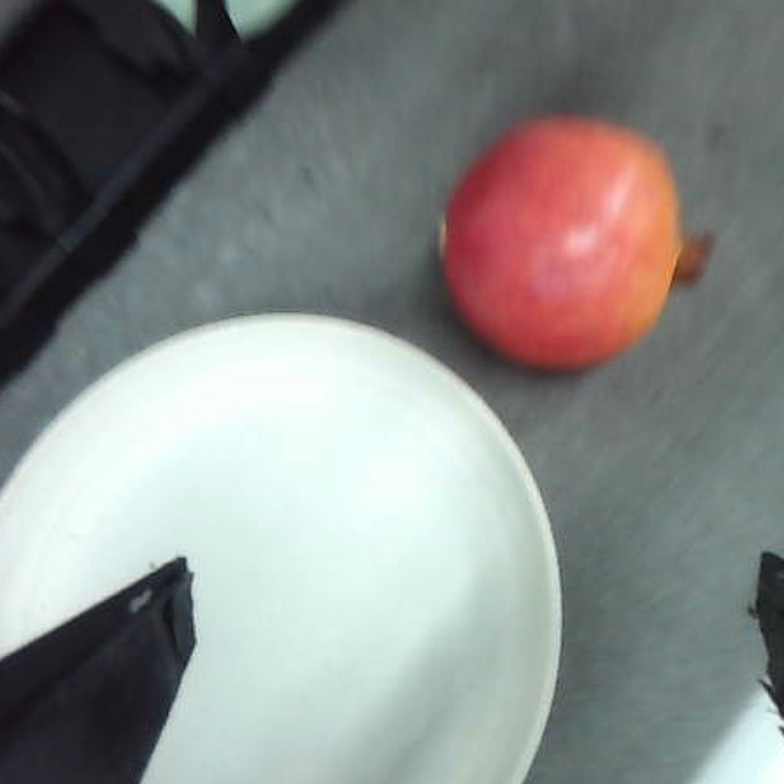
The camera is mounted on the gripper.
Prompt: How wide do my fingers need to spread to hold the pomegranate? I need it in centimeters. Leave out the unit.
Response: 8.3

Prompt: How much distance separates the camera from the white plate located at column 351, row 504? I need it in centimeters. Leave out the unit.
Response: 29.0

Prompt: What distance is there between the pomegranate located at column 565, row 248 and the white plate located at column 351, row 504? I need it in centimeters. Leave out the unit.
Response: 12.2

